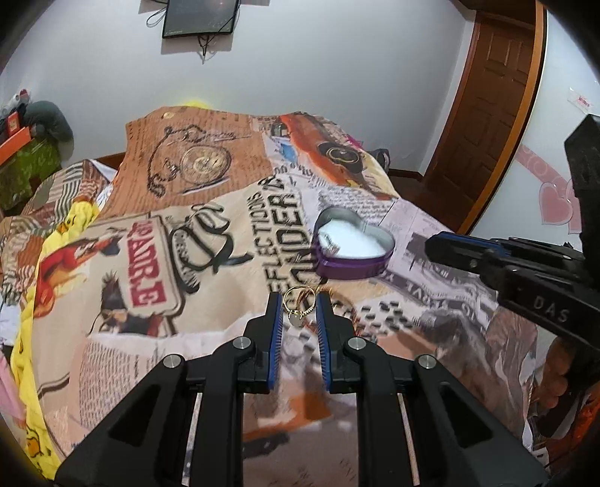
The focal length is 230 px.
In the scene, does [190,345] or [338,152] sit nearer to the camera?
[190,345]

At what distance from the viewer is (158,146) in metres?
0.449

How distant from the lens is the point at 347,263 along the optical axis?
23.0 cm

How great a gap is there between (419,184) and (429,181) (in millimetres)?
132

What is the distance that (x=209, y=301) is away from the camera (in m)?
0.200

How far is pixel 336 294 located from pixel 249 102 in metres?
1.360

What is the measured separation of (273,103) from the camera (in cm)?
124.4

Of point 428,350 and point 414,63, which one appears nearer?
point 428,350

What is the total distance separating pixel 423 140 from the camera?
1802 mm

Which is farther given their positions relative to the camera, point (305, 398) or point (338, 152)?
point (338, 152)

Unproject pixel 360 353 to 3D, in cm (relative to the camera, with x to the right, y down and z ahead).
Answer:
(2.1, 4.0, 7.3)

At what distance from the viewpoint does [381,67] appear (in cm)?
121.1

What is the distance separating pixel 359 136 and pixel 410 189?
2.379 ft

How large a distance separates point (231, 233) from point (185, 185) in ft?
0.925

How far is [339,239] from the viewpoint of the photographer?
265 millimetres

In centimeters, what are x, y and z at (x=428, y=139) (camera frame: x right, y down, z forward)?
(121.6, -97.3, 179.8)

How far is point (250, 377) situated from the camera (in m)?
0.065

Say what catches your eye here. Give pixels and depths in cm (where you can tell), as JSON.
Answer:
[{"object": "yellow cloth", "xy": [24, 340]}, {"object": "wooden door", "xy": [487, 101]}, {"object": "purple heart-shaped tin", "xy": [352, 245], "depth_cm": 26.0}, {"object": "pale stone", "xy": [296, 319], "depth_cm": 19.2}, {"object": "bedspread", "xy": [210, 232], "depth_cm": 29.0}]
